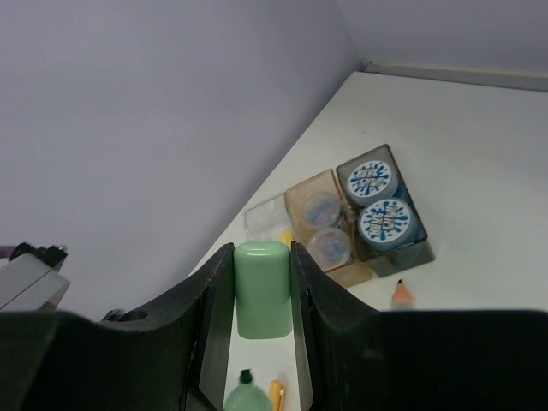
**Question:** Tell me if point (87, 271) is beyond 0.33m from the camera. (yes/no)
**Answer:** Yes

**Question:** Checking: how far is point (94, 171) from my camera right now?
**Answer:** 0.510m

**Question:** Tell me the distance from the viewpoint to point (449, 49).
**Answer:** 0.556m

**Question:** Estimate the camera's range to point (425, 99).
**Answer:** 0.552m

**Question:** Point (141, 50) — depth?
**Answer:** 0.485m

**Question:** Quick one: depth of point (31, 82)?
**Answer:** 0.426m

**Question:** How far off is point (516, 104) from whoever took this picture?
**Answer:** 0.459m

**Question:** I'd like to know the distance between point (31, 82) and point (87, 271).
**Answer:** 0.300m

